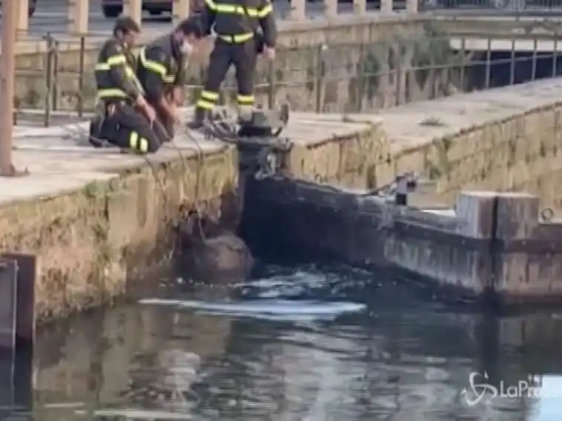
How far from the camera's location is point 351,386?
1192cm

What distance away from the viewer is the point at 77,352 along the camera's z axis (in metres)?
12.6

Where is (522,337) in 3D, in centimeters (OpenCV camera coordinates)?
(188, 99, 1402)

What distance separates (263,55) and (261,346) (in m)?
5.68

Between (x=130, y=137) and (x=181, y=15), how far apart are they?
10.9 metres

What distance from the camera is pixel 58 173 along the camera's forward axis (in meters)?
14.2

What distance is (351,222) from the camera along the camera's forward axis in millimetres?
16655

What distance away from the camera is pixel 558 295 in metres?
15.3

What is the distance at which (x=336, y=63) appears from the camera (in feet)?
94.0

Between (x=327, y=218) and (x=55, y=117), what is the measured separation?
385cm

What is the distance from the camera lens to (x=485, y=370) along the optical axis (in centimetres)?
1278

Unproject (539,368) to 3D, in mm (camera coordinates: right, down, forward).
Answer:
(1850, 1133, 12863)

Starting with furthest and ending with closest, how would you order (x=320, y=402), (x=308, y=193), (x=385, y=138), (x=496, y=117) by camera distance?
(x=496, y=117) > (x=385, y=138) > (x=308, y=193) > (x=320, y=402)

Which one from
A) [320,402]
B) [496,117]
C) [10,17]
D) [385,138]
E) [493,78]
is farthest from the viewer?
[493,78]

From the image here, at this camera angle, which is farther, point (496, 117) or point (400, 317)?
point (496, 117)

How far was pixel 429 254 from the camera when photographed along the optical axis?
15.7 metres

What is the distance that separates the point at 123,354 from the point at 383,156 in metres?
7.76

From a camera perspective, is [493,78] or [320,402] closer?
[320,402]

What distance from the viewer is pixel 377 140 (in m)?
19.8

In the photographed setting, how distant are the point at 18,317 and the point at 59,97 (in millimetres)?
9132

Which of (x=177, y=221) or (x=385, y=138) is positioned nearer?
(x=177, y=221)

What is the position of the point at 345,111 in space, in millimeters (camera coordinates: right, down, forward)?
(991, -1520, 27482)

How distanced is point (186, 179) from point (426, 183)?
2254mm
